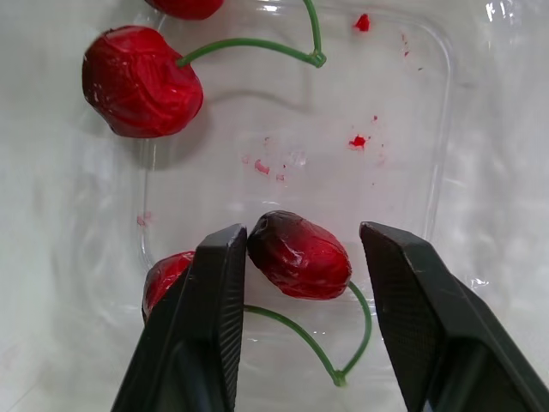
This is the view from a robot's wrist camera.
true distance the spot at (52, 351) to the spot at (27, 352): 0.9 cm
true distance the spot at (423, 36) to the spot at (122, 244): 12.3 cm
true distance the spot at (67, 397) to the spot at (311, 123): 12.9 cm
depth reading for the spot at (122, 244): 11.4 cm
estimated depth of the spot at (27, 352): 11.6 cm
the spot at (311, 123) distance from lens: 11.2 cm
